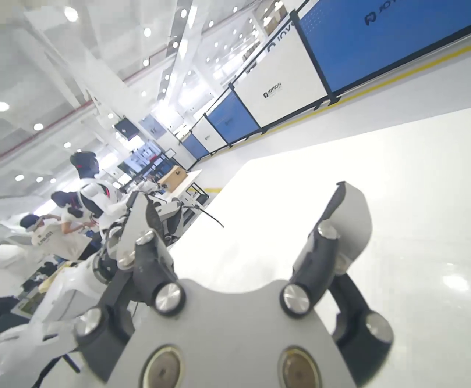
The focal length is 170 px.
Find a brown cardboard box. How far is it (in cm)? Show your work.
Pixel: (177, 174)
Edge pixels: (166, 185), (182, 169)
Span in pixels = √((182 - 166)² + (185 - 169)²) = 23 px
Physical span ≈ 27.9 cm
Depth = focal length · physical span / span in pixels = 170 · 27.9 / 23 = 206.2 cm
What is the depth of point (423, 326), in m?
0.16
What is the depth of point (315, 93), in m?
2.32
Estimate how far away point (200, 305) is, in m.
0.06
